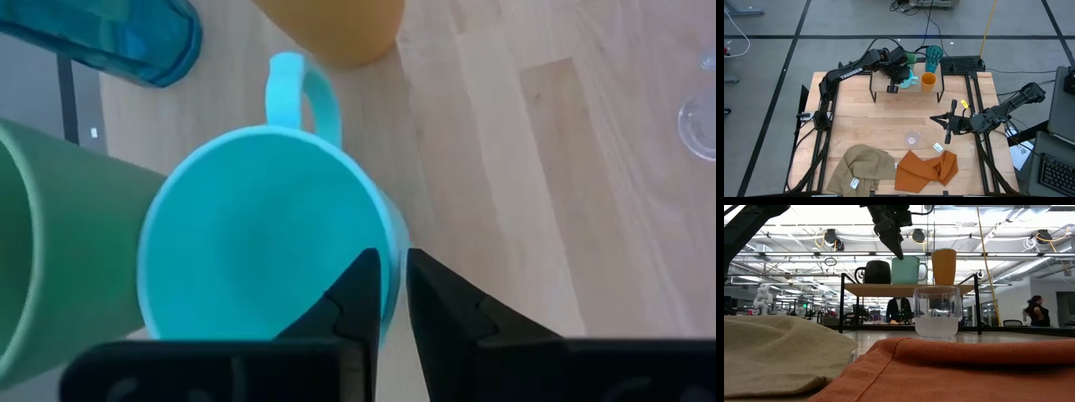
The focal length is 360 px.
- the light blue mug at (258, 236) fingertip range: 6.6 centimeters
